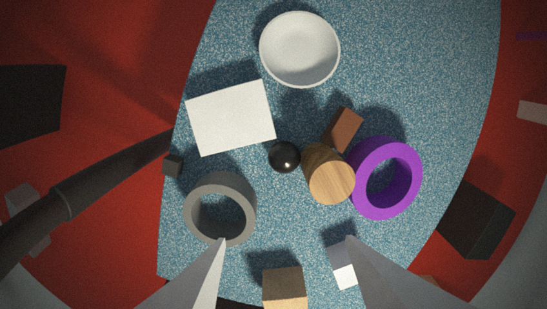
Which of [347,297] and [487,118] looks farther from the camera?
[487,118]

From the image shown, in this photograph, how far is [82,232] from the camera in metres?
1.46

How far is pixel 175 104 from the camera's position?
1.17 m

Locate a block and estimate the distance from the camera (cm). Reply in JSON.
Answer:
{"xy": [341, 129], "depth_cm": 26.2}

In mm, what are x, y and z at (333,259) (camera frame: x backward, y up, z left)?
(-314, -170, -98)

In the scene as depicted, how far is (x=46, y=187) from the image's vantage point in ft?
4.34

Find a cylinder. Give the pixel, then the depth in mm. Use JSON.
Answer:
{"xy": [326, 174], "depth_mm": 218}

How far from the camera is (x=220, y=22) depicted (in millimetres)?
244

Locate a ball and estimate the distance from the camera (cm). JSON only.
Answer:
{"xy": [284, 157], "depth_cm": 25.5}

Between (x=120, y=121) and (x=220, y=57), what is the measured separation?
132.5 centimetres

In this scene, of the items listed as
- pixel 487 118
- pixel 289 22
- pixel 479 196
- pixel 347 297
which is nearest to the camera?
pixel 289 22

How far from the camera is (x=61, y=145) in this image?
3.968 feet

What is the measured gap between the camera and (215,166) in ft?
0.99

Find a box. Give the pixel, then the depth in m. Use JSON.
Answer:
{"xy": [231, 118], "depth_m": 0.250}

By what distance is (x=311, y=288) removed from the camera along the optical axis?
0.38 metres

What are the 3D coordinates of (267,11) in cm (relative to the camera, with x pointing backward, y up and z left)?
(-24.2, 18.9, 0.8)

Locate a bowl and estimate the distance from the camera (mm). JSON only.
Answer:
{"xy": [299, 49], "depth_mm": 254}

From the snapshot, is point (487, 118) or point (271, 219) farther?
point (487, 118)

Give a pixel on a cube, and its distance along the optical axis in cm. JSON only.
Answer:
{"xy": [172, 165], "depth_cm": 27.4}

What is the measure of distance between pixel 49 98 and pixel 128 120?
0.79m

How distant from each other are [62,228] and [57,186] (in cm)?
231.1

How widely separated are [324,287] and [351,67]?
0.41m

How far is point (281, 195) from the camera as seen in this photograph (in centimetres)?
31.5
